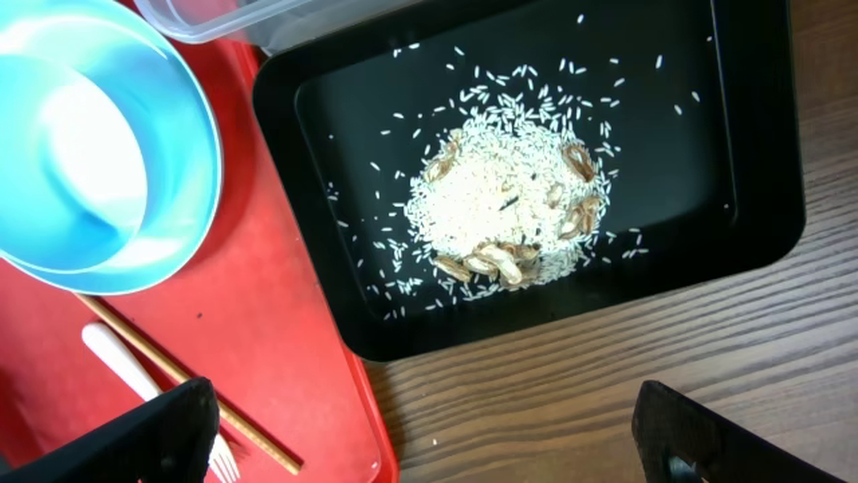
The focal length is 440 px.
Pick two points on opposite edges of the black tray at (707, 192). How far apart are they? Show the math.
Real size ~ 26.9 cm
Edge pixels: (294, 210), (793, 85)
Apparent size = sqrt((793 - 294)**2 + (210 - 85)**2) = 514 px
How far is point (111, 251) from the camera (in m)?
0.27
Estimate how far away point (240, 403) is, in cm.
32.7
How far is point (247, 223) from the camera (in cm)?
29.0
